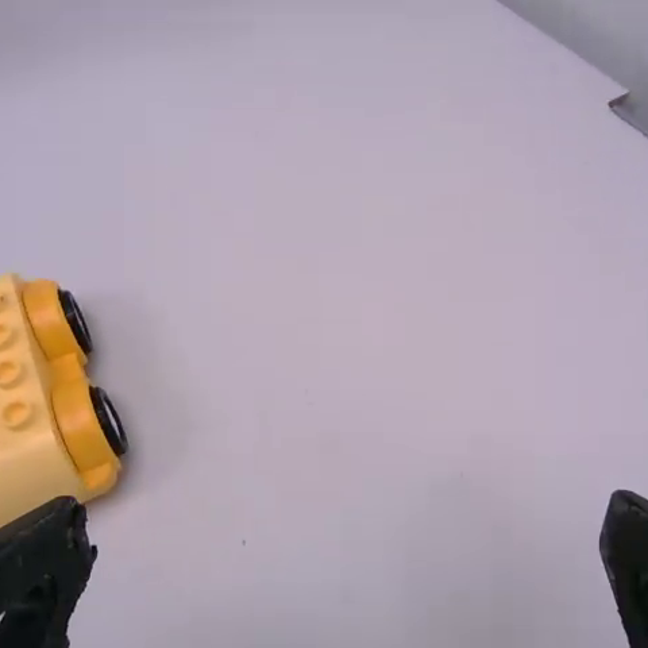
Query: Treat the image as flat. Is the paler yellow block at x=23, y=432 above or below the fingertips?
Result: above
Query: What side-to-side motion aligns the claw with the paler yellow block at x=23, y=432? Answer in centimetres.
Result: 9.9 centimetres to the left
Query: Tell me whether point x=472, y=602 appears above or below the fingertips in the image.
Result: below
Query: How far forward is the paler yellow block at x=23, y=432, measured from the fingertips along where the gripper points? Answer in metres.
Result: 0.061 metres
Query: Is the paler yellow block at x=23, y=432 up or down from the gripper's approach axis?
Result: down
